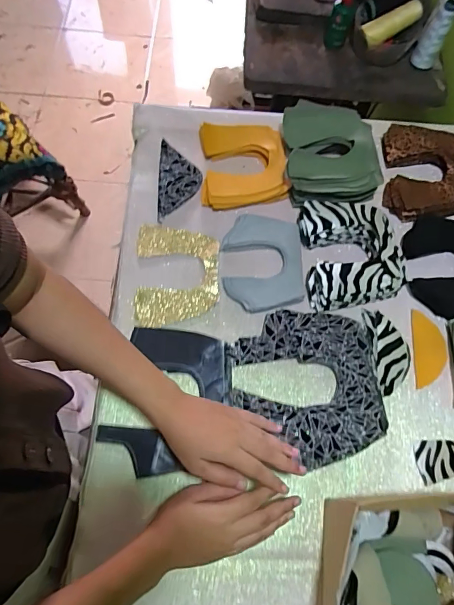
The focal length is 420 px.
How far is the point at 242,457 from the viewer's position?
1.371 ft

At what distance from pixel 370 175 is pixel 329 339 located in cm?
26.7

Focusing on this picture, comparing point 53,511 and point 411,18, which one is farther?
point 411,18

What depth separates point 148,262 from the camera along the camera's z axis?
0.62 m

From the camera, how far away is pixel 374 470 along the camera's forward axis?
0.53 m

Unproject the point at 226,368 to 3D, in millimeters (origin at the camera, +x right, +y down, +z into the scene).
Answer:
(0, 89, 559)

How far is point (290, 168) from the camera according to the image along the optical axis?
0.63m

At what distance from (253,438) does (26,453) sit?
0.708ft

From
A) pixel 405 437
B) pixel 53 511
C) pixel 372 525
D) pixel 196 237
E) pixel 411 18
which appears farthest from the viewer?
pixel 411 18

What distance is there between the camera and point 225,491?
422mm

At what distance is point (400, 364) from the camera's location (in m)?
0.58

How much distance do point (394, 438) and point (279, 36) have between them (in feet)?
2.49

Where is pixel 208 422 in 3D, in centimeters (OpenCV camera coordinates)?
(-1.8, 12.2, 42.2)

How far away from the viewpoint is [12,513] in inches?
11.86

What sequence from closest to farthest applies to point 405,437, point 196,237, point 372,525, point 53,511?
point 53,511
point 372,525
point 405,437
point 196,237

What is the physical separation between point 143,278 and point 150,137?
0.26 metres

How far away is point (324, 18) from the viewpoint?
81.1cm

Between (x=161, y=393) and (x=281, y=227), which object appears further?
(x=281, y=227)

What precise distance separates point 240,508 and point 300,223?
40.3cm

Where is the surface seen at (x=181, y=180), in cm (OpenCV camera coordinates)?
(-7.4, -19.9, 67.4)

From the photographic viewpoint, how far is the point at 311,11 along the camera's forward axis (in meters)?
0.83

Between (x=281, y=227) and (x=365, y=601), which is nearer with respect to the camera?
(x=365, y=601)

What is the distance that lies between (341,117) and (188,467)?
560mm
